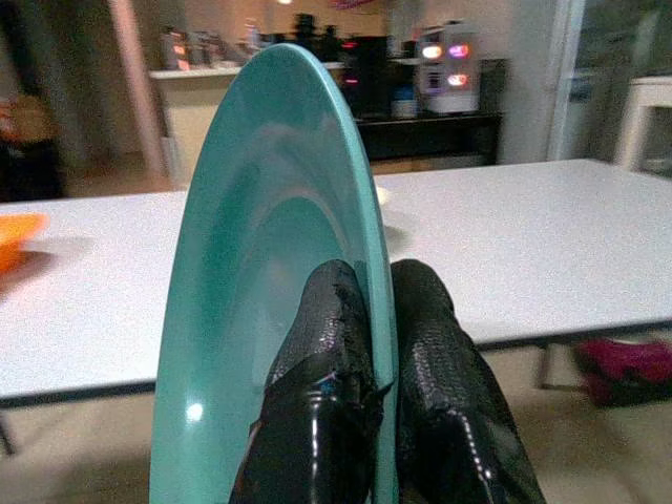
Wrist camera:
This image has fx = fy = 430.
**Question:** what depth is the point at (269, 337) at
A. 6.8 inches
B. 4.4 inches
**Answer:** A

**Question:** How much is the distance from the point at (269, 337) to the point at (196, 292)?
A. 4.5 inches
B. 2.5 inches
**Answer:** B

**Question:** Please report the distance between the lens and the point at (208, 161).
A. 3.0 inches
B. 11.9 inches
C. 7.5 inches
D. 4.8 inches
**Answer:** C

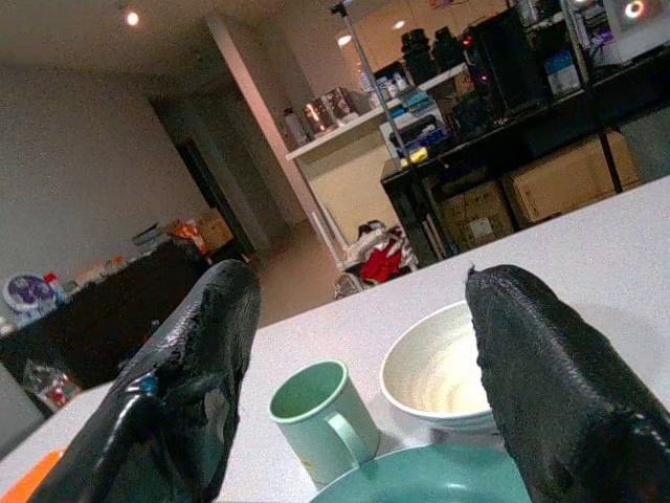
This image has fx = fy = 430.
**Question:** what depth is the point at (242, 307) at
A. 1.9 inches
B. 3.2 inches
**Answer:** B

**Question:** How much is the distance from the point at (303, 372) to the point at (660, 236)?
A. 29.5 inches
B. 16.9 inches
**Answer:** B

**Question:** Please report the distance between the lens and the point at (419, 437).
A. 28.7 inches
B. 14.6 inches
C. 7.4 inches
**Answer:** B

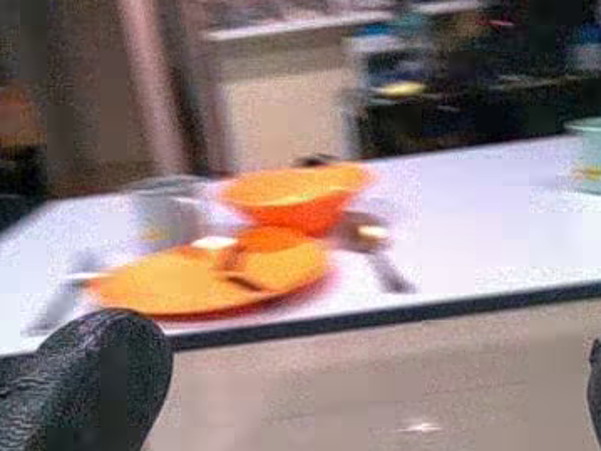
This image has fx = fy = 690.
**Question:** what depth is the point at (342, 317) at
A. 11.0 inches
B. 20.6 inches
**Answer:** B

**Question:** How much is the distance from the point at (307, 178) to the point at (129, 240)?
A. 5.8 inches
B. 8.9 inches
**Answer:** B

**Question:** Please report the distance between the lens and the point at (307, 178).
A. 135.3 inches
B. 33.5 inches
C. 85.0 inches
D. 53.3 inches
**Answer:** B

